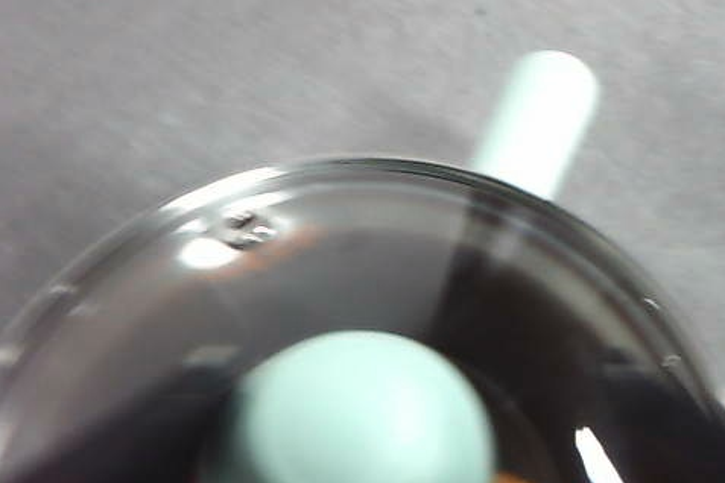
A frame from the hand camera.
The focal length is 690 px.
Which side of the fingers is the knob at (348, 442) on, and how far over?
Answer: left by 1.1 cm
